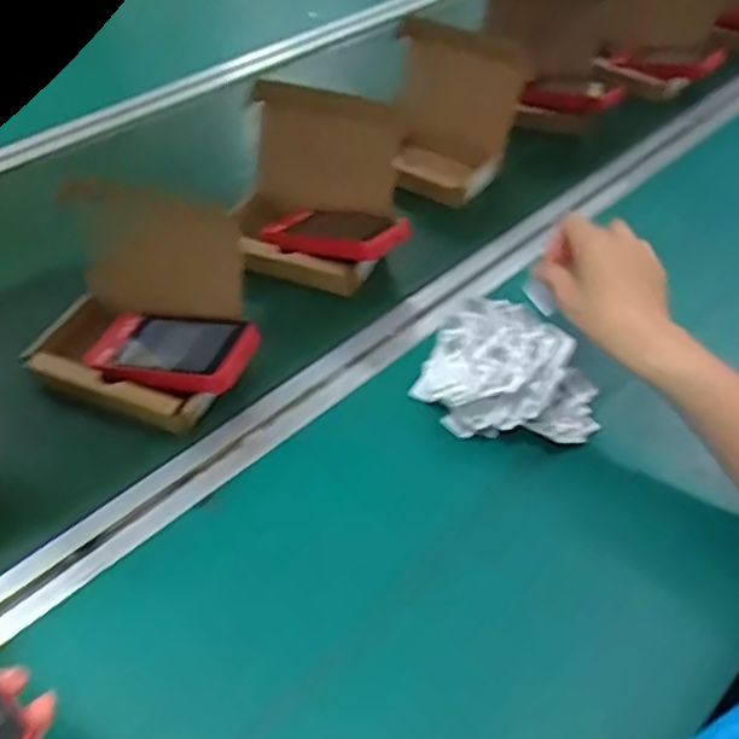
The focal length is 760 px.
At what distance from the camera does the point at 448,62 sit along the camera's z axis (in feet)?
2.62

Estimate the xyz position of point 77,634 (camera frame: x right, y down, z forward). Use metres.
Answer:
(-0.175, 0.159, 0.455)

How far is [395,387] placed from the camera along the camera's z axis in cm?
57.6

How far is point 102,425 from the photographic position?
546mm

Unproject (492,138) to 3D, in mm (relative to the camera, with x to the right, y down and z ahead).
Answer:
(135, -255, 835)

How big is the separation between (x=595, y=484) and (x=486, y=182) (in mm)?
360

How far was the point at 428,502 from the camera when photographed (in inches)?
22.09

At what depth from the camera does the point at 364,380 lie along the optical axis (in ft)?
1.90

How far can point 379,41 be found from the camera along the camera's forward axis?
2.650 feet

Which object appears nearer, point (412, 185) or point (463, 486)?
point (463, 486)

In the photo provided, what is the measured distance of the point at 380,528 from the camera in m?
0.56

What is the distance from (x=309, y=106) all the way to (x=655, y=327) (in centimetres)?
37.0

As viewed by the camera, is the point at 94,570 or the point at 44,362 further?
the point at 44,362

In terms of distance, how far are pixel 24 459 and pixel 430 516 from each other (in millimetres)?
288

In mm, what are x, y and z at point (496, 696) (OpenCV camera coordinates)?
(87, 223, 516)

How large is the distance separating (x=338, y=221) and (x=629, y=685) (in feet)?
1.46

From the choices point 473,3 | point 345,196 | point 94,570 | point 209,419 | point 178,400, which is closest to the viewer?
point 94,570

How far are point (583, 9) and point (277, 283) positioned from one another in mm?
615

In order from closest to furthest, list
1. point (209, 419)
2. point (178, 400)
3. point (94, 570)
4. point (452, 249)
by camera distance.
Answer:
point (94, 570)
point (178, 400)
point (209, 419)
point (452, 249)

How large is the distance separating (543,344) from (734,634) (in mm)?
219

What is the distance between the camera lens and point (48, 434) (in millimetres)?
534

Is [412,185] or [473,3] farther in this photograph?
[473,3]

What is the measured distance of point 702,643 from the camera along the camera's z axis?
480 millimetres
